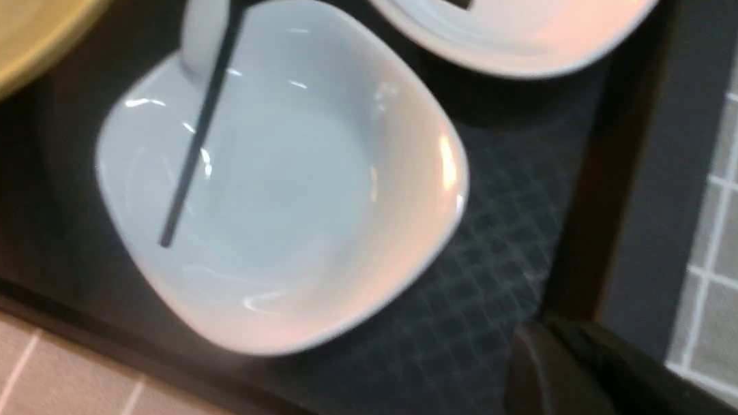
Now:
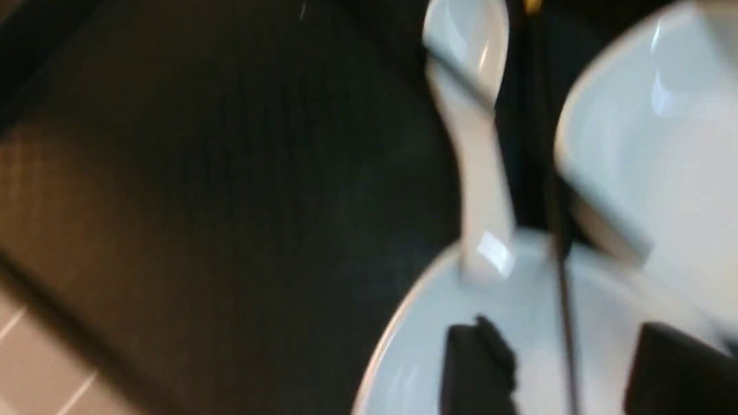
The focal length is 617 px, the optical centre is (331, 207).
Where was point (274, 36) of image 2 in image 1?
out of view
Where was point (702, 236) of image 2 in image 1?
[516, 16]
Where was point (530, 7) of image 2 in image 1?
out of view
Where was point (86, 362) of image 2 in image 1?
out of view
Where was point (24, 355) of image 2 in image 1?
out of view
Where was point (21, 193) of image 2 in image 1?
out of view
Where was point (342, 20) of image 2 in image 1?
out of view
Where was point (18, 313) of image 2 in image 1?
out of view
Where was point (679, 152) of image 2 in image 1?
out of view
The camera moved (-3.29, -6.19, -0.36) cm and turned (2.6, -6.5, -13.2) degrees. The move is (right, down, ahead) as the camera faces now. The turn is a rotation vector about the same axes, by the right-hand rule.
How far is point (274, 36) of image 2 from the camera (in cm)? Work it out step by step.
In image 1: out of view, so can't triangulate
Depth ~ 32.4 cm
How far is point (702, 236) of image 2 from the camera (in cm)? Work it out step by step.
In image 1: (516, 16)
Lens distortion: small
With the camera's turn undone = (516, 16) rotated by (-2.6, 6.5, 13.2) degrees = (630, 95)
Parallax in y = 95 - 236 = -141 px
Pixels from centre = 95 - 207 = -112 px
Depth = (focal length * move down - pixels from centre * move ahead) / parallax = (617 * (-6.19) - (-112) * (-0.36)) / (-141) = (-3819.23 - 40.32) / (-141) = -3859.55 / (-141) = 27.4 cm
